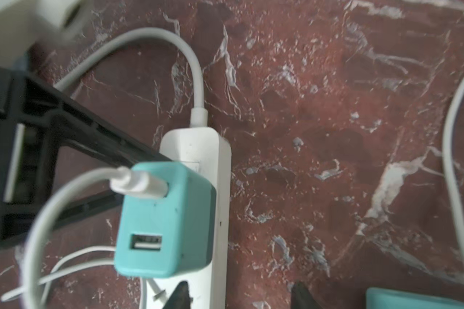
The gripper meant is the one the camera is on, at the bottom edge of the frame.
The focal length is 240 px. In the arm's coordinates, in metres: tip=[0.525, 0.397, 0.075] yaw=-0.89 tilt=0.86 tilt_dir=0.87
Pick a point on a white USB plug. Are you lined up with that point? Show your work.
White USB plug: pixel (139, 183)
Going straight down, the gripper lands at: (258, 281)
Offset right in the picture ≈ -0.025 m
Offset up in the picture ≈ 0.032 m
Picture right, in the arm's axes = (cos(yaw), sin(yaw)) = (cos(-0.89), sin(-0.89)) = (0.629, -0.777)
Picture up, in the arm's axes = (-sin(yaw), cos(yaw)) = (0.777, 0.629)
Move = offset right * picture right + offset up * picture up = -0.025 * (0.629, -0.777) + 0.032 * (0.777, 0.629) = (0.009, 0.040) m
Target = tip + move = (0.525, 0.397) + (0.009, 0.040) = (0.534, 0.437) m
Distance to move = sqrt(0.009^2 + 0.040^2) = 0.041 m
Lined up (within 0.02 m)? 0.041 >= 0.02, so no
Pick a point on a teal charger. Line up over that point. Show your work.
Teal charger: pixel (167, 218)
Going straight down, the gripper lands at: (258, 281)
Offset right in the picture ≈ -0.022 m
Offset up in the picture ≈ 0.024 m
Picture right, in the arm's axes = (cos(yaw), sin(yaw)) = (cos(-0.89), sin(-0.89)) = (0.629, -0.777)
Picture up, in the arm's axes = (-sin(yaw), cos(yaw)) = (0.777, 0.629)
Move = offset right * picture right + offset up * picture up = -0.022 * (0.629, -0.777) + 0.024 * (0.777, 0.629) = (0.005, 0.032) m
Target = tip + move = (0.525, 0.397) + (0.005, 0.032) = (0.530, 0.429) m
Distance to move = sqrt(0.005^2 + 0.032^2) = 0.032 m
Lined up before moving (within 0.02 m)? 0.032 >= 0.02, so no
